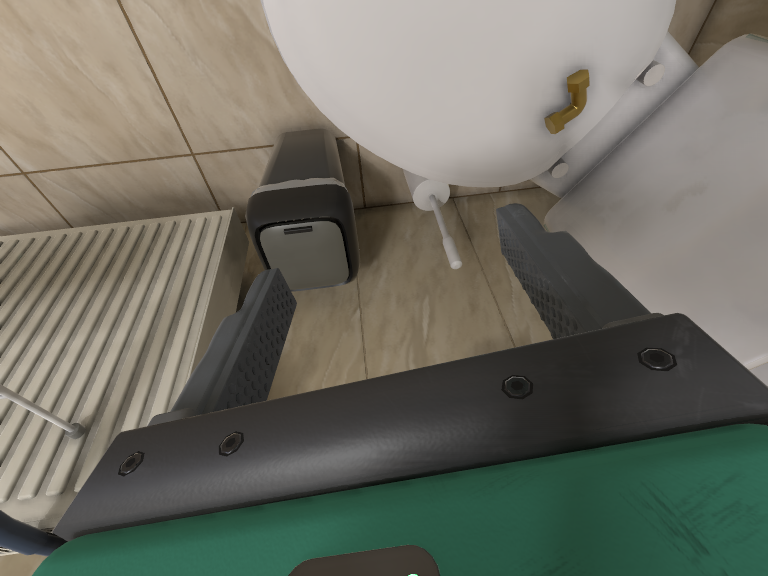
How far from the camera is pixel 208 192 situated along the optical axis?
38.17 inches

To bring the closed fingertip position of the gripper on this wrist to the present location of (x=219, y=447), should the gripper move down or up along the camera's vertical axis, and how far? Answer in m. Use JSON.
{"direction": "down", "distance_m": 0.041}

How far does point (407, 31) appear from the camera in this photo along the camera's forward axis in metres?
0.375

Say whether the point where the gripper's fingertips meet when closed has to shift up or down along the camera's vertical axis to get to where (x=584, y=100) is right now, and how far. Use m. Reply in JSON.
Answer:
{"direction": "up", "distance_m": 0.215}

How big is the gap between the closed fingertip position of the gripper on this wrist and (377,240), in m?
0.826

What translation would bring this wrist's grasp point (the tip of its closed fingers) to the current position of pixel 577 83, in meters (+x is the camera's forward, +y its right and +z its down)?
(0.265, 0.221, -0.223)

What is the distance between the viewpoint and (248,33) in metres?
0.722

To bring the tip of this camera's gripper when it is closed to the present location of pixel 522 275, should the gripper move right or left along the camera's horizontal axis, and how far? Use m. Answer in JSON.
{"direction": "right", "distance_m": 0.044}

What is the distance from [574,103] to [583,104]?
0.011 m

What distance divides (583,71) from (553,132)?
0.069m

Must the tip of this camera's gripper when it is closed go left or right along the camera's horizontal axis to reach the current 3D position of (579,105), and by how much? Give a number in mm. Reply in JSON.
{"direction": "right", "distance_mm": 237}

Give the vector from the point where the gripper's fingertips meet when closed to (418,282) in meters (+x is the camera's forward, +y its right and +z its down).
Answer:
(0.711, 0.080, -0.001)

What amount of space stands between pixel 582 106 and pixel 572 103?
1.2 cm

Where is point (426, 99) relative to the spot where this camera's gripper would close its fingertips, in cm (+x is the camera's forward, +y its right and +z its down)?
(27.7, 4.8, -21.1)

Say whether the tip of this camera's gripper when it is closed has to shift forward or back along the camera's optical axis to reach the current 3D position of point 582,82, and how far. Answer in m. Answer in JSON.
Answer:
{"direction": "forward", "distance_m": 0.264}

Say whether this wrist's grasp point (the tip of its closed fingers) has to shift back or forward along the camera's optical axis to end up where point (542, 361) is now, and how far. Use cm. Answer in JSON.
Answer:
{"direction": "back", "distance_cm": 9.2}

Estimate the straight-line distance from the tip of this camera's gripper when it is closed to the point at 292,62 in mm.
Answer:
347

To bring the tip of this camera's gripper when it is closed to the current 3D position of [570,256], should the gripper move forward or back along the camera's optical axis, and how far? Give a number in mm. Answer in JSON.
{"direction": "back", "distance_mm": 51}

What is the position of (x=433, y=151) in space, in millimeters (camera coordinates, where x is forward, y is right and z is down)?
(482, 66, -182)

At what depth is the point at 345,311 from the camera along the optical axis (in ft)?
2.682
